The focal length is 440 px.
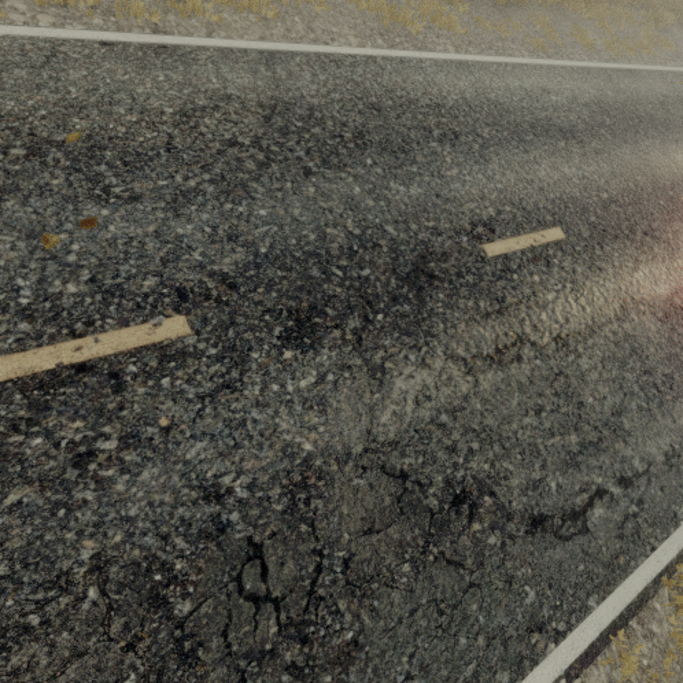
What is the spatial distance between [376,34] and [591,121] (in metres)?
4.05

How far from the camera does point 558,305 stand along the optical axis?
17.1ft

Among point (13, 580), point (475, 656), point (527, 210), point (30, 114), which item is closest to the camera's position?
point (13, 580)

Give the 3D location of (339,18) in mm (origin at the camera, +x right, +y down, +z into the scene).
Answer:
(-23, -4999, 6869)

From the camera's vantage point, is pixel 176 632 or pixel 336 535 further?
pixel 336 535

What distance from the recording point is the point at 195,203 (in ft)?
13.5

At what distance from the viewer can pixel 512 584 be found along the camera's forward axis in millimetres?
3585

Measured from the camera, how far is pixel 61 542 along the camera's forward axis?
8.84ft

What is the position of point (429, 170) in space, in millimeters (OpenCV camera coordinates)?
(1116, -2137, 5512)

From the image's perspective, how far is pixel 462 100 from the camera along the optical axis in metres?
6.61

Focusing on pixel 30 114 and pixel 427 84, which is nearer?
pixel 30 114

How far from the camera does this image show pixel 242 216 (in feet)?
13.9

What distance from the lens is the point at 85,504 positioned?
282 centimetres

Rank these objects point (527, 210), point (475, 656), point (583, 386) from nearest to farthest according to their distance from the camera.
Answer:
point (475, 656), point (583, 386), point (527, 210)

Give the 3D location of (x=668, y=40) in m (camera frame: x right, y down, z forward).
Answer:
(9.09, -8.34, 12.10)

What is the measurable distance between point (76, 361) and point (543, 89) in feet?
27.7

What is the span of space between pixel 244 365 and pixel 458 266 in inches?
106

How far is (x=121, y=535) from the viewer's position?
2809mm

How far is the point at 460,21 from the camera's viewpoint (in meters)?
8.08

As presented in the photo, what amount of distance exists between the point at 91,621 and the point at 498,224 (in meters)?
5.47

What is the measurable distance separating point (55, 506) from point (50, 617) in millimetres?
611

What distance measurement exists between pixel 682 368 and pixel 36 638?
6.95 metres
